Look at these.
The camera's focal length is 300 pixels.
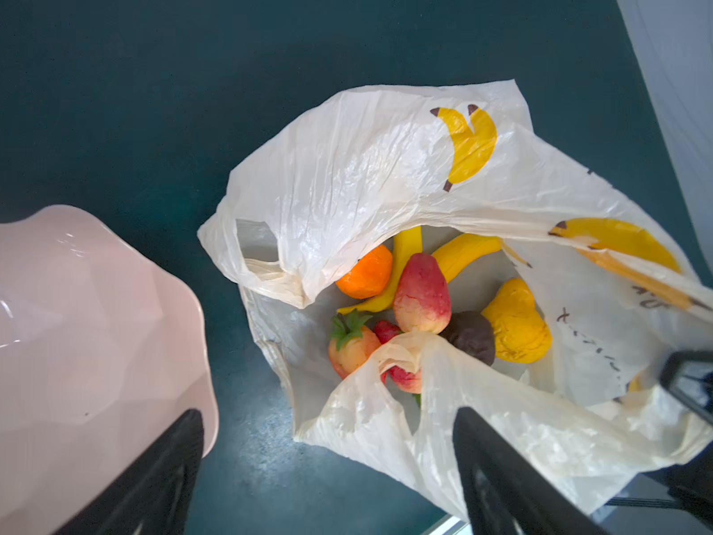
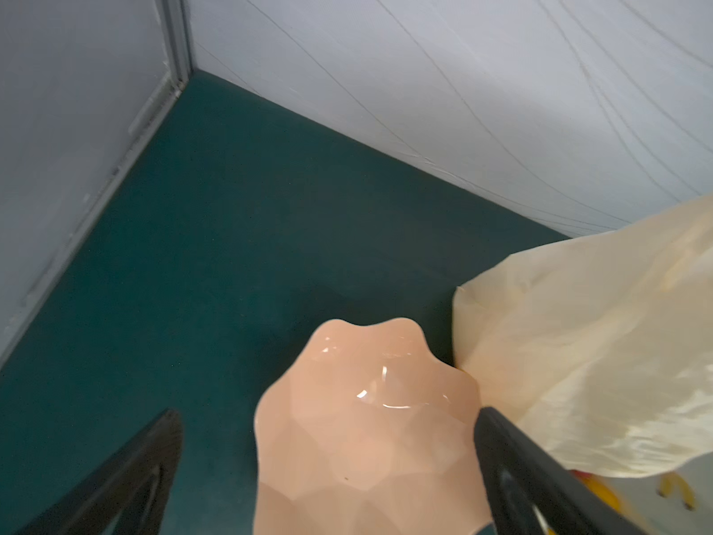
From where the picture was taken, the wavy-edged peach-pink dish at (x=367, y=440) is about 34.4 cm away.
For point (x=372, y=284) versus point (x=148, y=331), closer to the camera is point (x=148, y=331).
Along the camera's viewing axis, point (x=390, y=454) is 34.7 cm out.
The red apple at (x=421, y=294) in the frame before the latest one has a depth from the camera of 27.7 cm.
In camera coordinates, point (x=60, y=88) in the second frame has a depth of 25.6 cm.
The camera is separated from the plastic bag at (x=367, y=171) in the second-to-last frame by 18.9 cm.
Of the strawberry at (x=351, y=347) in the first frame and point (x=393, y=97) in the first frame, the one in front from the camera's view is point (x=393, y=97) in the first frame.
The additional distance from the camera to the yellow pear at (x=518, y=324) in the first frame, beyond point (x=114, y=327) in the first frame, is 7.5 cm.
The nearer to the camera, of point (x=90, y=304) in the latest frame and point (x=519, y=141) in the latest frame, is point (x=90, y=304) in the latest frame.
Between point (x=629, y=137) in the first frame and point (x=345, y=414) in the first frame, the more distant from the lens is point (x=629, y=137) in the first frame.
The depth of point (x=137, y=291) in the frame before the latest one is 23.2 cm.
